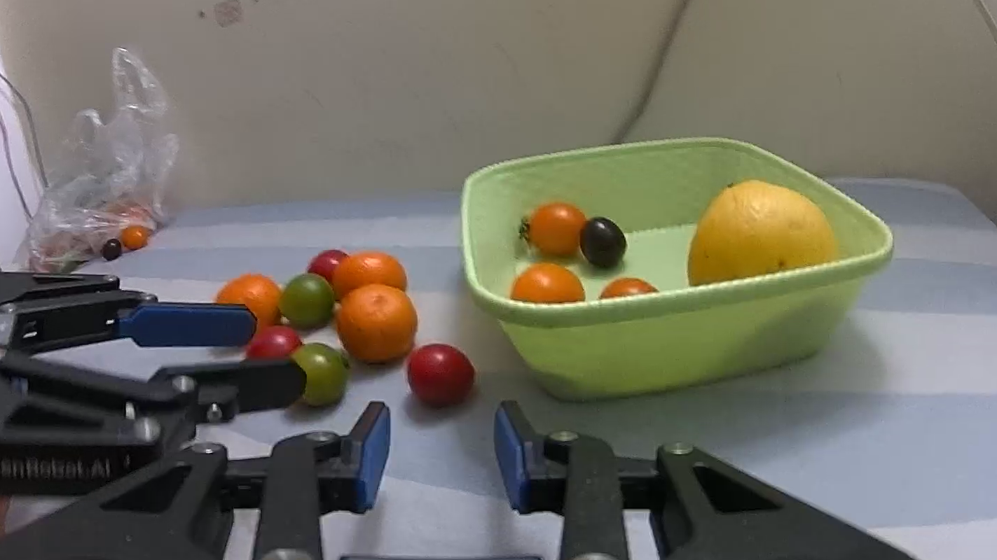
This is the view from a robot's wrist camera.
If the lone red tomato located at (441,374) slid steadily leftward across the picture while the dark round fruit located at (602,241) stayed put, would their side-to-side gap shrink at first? no
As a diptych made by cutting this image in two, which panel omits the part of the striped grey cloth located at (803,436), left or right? left
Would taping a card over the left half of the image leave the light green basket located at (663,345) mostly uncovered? yes
